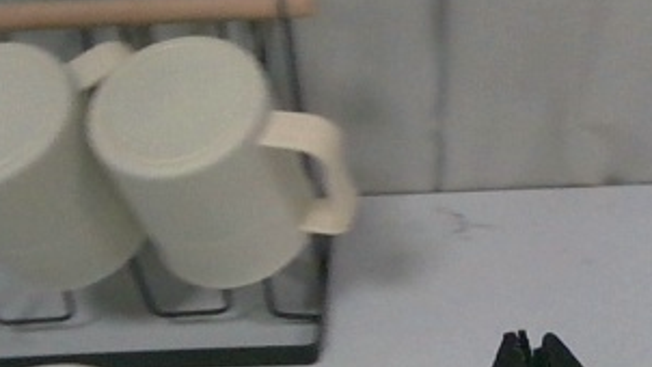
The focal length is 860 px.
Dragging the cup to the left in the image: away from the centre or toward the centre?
away from the centre

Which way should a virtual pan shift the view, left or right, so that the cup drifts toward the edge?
right

